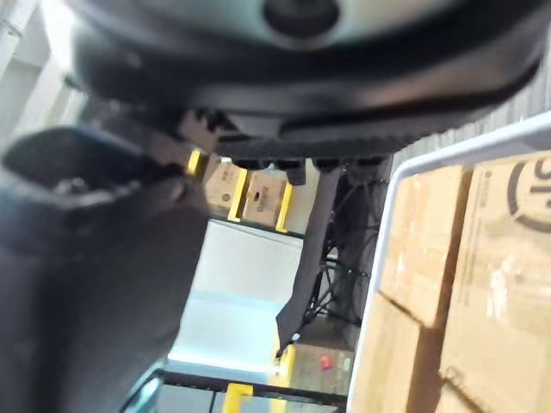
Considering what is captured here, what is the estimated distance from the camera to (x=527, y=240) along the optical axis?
0.220m

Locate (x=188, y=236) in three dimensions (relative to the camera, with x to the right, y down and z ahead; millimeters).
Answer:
(-22, 5, 61)

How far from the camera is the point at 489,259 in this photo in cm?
24.9

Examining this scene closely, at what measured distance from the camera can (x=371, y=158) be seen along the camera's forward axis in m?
0.094

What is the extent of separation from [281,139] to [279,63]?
22mm

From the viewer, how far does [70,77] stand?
0.154ft

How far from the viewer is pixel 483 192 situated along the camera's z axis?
10.82 inches

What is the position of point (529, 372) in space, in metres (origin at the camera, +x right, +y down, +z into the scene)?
(0.185, 0.118, 0.192)

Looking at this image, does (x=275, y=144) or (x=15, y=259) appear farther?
(x=275, y=144)

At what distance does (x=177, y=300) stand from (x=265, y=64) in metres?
0.056

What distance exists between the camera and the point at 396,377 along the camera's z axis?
0.322 m

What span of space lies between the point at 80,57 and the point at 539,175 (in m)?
0.315

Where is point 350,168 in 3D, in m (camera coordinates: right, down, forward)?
(0.028, -0.019, 0.105)

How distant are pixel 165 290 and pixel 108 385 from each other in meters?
0.021

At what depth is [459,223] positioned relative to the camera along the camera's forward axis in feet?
0.976

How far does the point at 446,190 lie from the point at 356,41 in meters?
0.333

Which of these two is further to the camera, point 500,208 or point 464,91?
point 500,208

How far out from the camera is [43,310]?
0.039m

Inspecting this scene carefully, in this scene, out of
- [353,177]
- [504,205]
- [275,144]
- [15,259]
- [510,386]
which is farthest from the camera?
[504,205]

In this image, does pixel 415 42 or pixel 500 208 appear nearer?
pixel 415 42

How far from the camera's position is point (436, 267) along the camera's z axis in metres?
0.307

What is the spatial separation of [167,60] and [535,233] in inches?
11.40

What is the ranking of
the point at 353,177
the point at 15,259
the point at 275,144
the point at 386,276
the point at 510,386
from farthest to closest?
the point at 386,276 > the point at 510,386 > the point at 353,177 > the point at 275,144 > the point at 15,259
